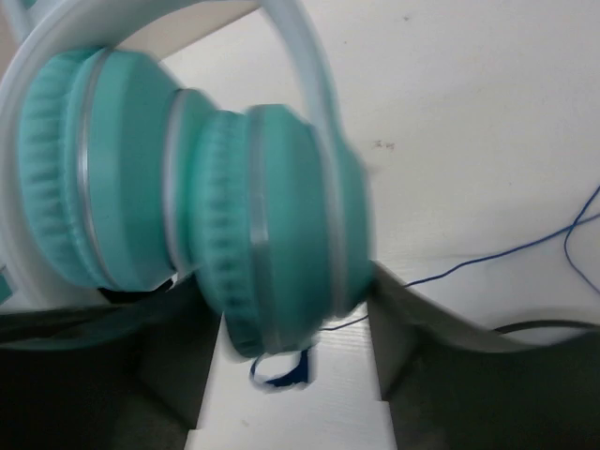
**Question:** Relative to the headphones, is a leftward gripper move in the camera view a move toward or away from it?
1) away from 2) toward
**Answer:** 2) toward

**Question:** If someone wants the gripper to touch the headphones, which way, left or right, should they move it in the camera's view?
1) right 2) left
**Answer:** 2) left

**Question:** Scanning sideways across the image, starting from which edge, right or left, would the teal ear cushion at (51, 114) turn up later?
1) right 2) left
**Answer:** 1) right

